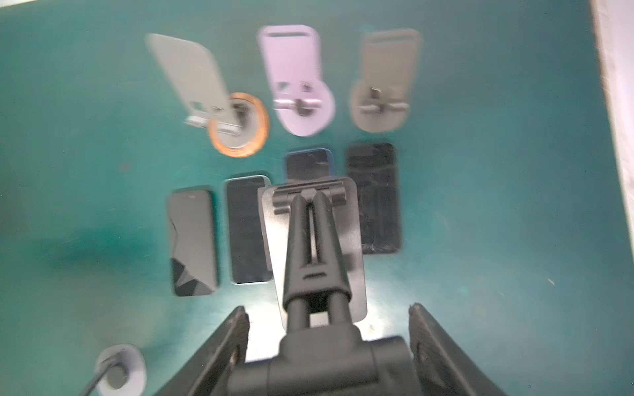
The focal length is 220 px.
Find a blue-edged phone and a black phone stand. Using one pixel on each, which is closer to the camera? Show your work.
Blue-edged phone: pixel (309, 163), depth ~ 33.3 cm
Black phone stand: pixel (319, 240), depth ~ 9.7 cm
Compare the depths: 9.7 < 33.3
Closer: black phone stand
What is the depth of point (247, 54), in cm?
35.8
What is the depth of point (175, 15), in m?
0.377
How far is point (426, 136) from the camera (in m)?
0.321
